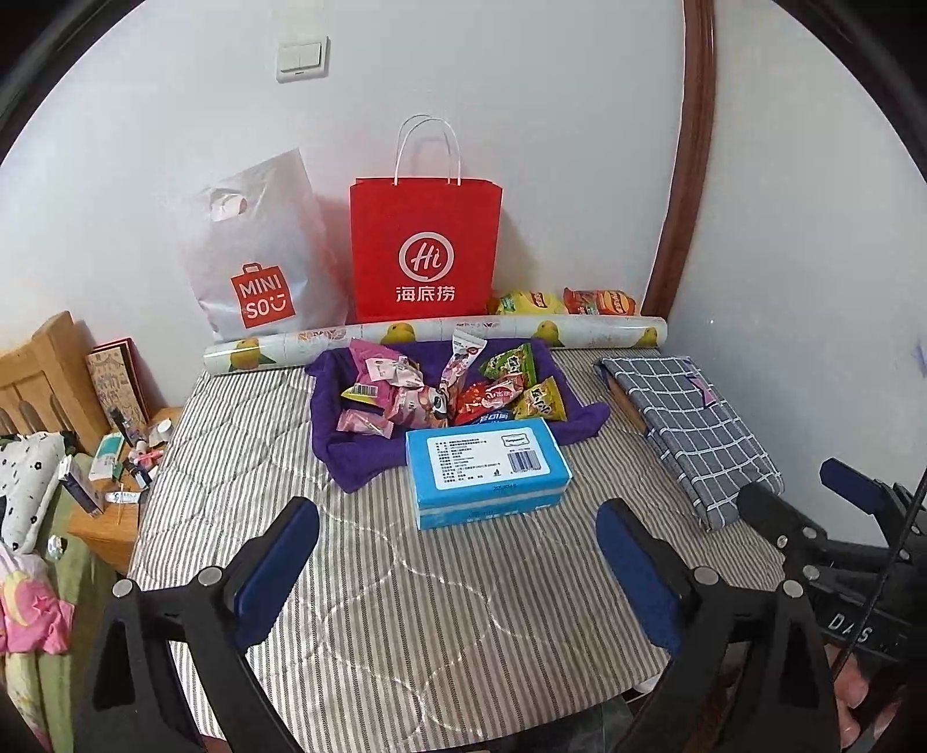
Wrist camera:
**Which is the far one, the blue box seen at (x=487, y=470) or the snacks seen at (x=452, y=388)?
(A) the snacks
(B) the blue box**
A

